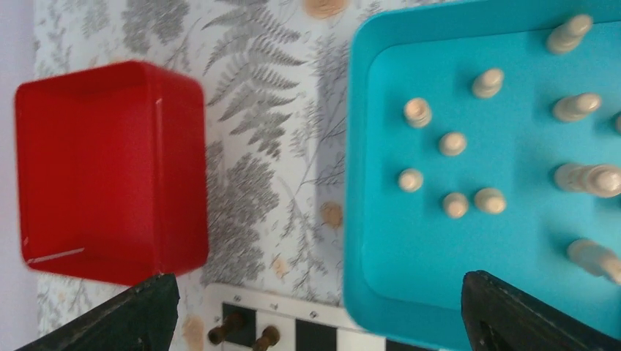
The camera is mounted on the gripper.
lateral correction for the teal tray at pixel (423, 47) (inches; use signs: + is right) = 3
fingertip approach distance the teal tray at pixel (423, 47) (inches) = 6
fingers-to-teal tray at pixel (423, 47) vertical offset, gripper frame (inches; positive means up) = 2
